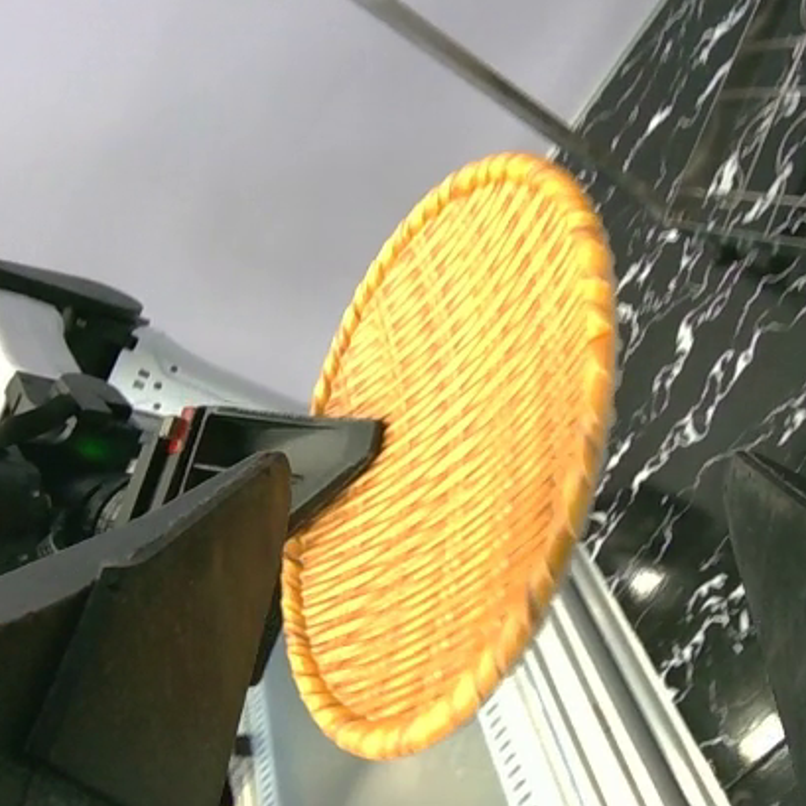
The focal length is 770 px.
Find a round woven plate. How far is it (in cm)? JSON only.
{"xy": [475, 339], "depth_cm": 23.3}
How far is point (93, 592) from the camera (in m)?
0.080
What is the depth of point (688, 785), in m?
0.489
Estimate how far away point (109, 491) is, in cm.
33.5
